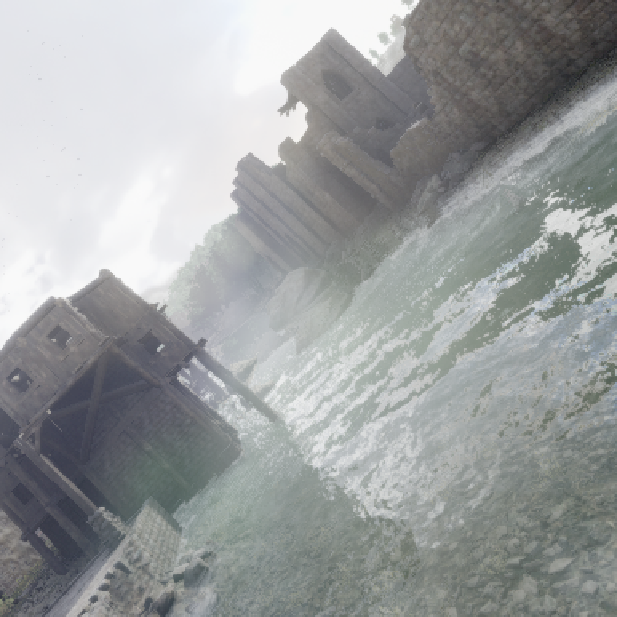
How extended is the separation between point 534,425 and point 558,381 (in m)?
0.94

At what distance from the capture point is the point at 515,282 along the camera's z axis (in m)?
13.5

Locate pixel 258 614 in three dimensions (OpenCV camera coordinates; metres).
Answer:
(-0.96, 5.46, 9.16)

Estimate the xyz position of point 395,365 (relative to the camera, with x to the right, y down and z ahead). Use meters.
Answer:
(2.40, 1.64, 15.59)

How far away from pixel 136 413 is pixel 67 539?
30.8ft

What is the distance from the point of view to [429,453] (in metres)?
9.62

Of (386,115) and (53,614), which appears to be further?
(386,115)

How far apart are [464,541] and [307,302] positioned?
3352 centimetres

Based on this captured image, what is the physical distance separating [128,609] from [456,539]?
31.0 feet

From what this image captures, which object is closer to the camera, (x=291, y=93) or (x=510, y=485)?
(x=510, y=485)

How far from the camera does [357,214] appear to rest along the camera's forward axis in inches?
1634

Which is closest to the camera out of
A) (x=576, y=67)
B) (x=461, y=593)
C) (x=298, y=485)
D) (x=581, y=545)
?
(x=581, y=545)

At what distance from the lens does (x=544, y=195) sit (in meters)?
17.3

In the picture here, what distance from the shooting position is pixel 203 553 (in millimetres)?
12522

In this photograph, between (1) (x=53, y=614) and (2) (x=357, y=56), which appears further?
(2) (x=357, y=56)

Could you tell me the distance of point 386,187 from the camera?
3642 centimetres

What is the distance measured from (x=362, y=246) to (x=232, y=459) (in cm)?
2336

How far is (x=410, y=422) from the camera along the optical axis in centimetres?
1143

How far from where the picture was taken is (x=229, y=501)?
55.0ft

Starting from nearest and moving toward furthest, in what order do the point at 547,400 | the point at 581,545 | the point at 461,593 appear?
the point at 581,545 < the point at 461,593 < the point at 547,400

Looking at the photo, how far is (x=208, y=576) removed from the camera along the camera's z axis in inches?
467

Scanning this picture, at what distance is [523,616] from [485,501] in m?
1.99

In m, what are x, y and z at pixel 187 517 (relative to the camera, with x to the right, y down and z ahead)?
(-4.65, 7.87, 18.92)
